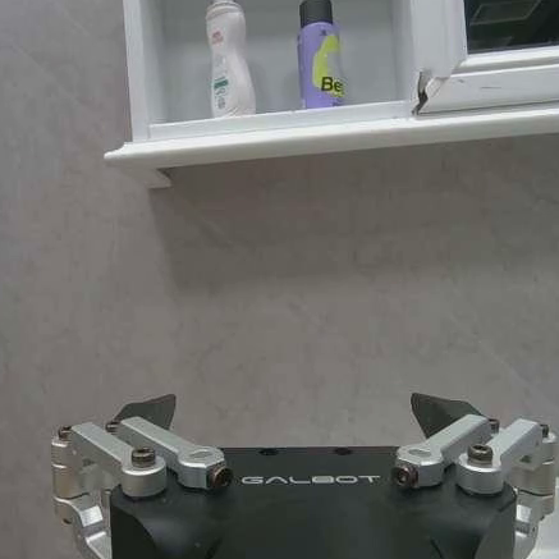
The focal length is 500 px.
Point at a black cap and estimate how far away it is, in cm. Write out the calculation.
Pixel: (315, 9)
Edge pixels: (301, 12), (332, 10)
Size in pixels = √((332 - 301)² + (12 - 10)²) = 31 px
Actual size ≈ 3.0 cm
Depth = focal length · actual size / size in pixels = 500 · 3.0 / 31 = 48.4 cm
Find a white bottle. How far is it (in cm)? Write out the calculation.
Pixel: (233, 92)
Edge pixels: (210, 47), (245, 45)
Size in pixels = √((245 - 210)² + (47 - 45)²) = 35 px
Actual size ≈ 3.4 cm
Depth = focal length · actual size / size in pixels = 500 · 3.4 / 35 = 48.6 cm
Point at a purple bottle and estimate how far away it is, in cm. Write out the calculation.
Pixel: (319, 41)
Edge pixels: (298, 54), (339, 51)
Size in pixels = √((339 - 298)² + (54 - 51)²) = 41 px
Actual size ≈ 4.0 cm
Depth = focal length · actual size / size in pixels = 500 · 4.0 / 41 = 48.8 cm
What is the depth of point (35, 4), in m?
0.587
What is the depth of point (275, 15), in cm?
56.1
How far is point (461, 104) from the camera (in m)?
0.449
